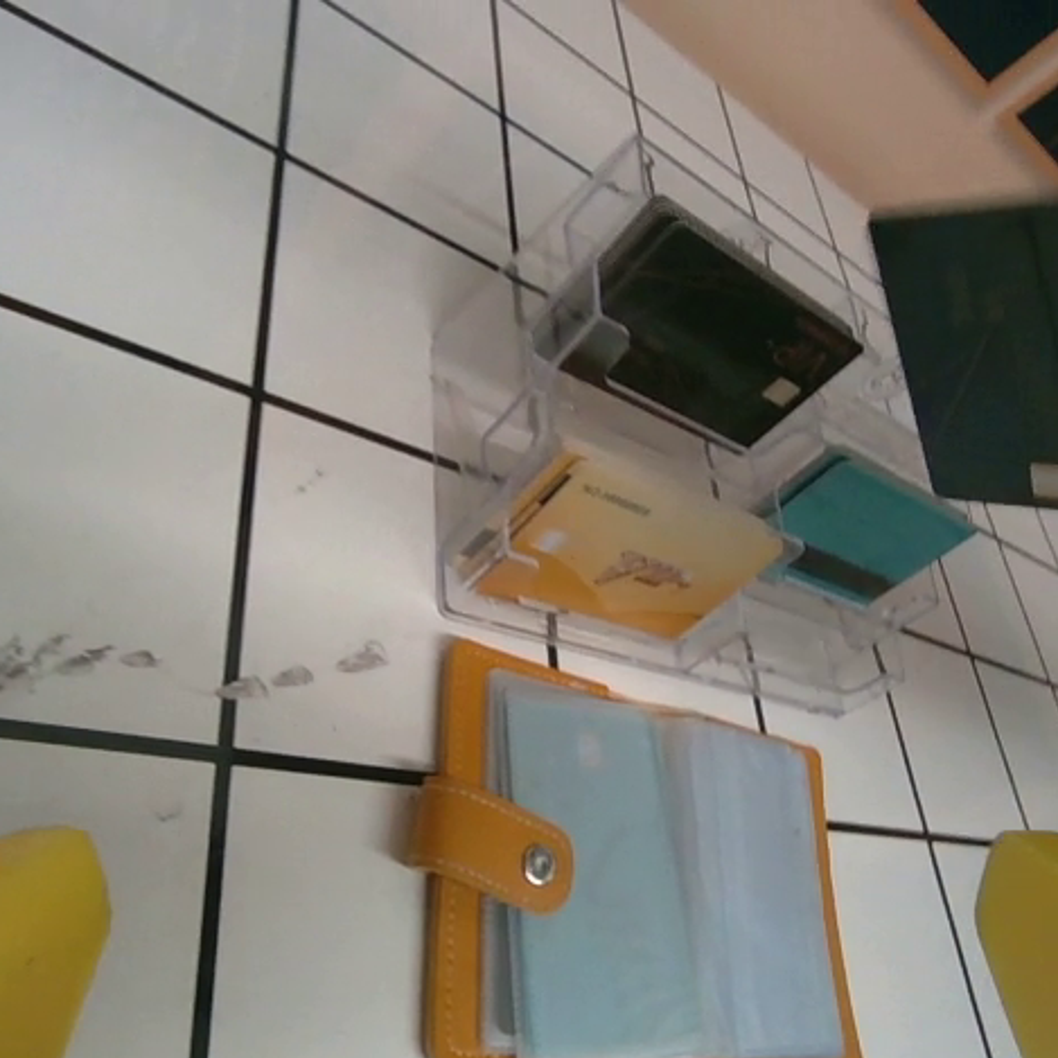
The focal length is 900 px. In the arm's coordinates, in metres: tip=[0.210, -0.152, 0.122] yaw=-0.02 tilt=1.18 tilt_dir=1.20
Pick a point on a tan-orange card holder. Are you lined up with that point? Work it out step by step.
Tan-orange card holder: pixel (452, 892)
Going straight down, the gripper lands at: (149, 987)
Error right in the picture ~ 0.064 m
Error up in the picture ~ 0.025 m
Picture right, in the arm's axes = (cos(yaw), sin(yaw)) = (cos(-0.02), sin(-0.02)) = (1.000, -0.020)
Picture up, in the arm's axes = (-sin(yaw), cos(yaw)) = (0.020, 1.000)
Move = error right * picture right + error up * picture up = 0.064 * (1.000, -0.020) + 0.025 * (0.020, 1.000) = (0.065, 0.024) m
Goal = tip + move = (0.210, -0.152) + (0.065, 0.024) = (0.275, -0.128) m
Distance to move = sqrt(0.065**2 + 0.024**2) = 0.069 m
Lined up (within 0.02 m)? 0.069 >= 0.02, so no
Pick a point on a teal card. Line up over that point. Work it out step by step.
Teal card: pixel (874, 519)
Going straight down, the gripper lands at: (149, 987)
Error right in the picture ~ 0.186 m
Error up in the picture ~ 0.155 m
Picture right, in the arm's axes = (cos(yaw), sin(yaw)) = (cos(-0.02), sin(-0.02)) = (1.000, -0.020)
Picture up, in the arm's axes = (-sin(yaw), cos(yaw)) = (0.020, 1.000)
Move = error right * picture right + error up * picture up = 0.186 * (1.000, -0.020) + 0.155 * (0.020, 1.000) = (0.189, 0.151) m
Goal = tip + move = (0.210, -0.152) + (0.189, 0.151) = (0.399, -0.001) m
Distance to move = sqrt(0.189**2 + 0.151**2) = 0.242 m
Lined up before the move (within 0.02 m)? 0.242 >= 0.02, so no
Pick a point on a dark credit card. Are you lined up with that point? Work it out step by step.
Dark credit card: pixel (1045, 339)
Going straight down, the gripper lands at: (149, 987)
Error right in the picture ~ 0.092 m
Error up in the picture ~ 0.107 m
Picture right, in the arm's axes = (cos(yaw), sin(yaw)) = (cos(-0.02), sin(-0.02)) = (1.000, -0.020)
Picture up, in the arm's axes = (-sin(yaw), cos(yaw)) = (0.020, 1.000)
Move = error right * picture right + error up * picture up = 0.092 * (1.000, -0.020) + 0.107 * (0.020, 1.000) = (0.094, 0.105) m
Goal = tip + move = (0.210, -0.152) + (0.094, 0.105) = (0.304, -0.047) m
Distance to move = sqrt(0.094**2 + 0.105**2) = 0.141 m
Lined up (within 0.02 m)? 0.141 >= 0.02, so no
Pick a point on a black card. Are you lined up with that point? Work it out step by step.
Black card: pixel (716, 339)
Going straight down, the gripper lands at: (149, 987)
Error right in the picture ~ 0.091 m
Error up in the picture ~ 0.167 m
Picture right, in the arm's axes = (cos(yaw), sin(yaw)) = (cos(-0.02), sin(-0.02)) = (1.000, -0.020)
Picture up, in the arm's axes = (-sin(yaw), cos(yaw)) = (0.020, 1.000)
Move = error right * picture right + error up * picture up = 0.091 * (1.000, -0.020) + 0.167 * (0.020, 1.000) = (0.094, 0.165) m
Goal = tip + move = (0.210, -0.152) + (0.094, 0.165) = (0.304, 0.013) m
Distance to move = sqrt(0.094**2 + 0.165**2) = 0.190 m
Lined up (within 0.02 m)? 0.190 >= 0.02, so no
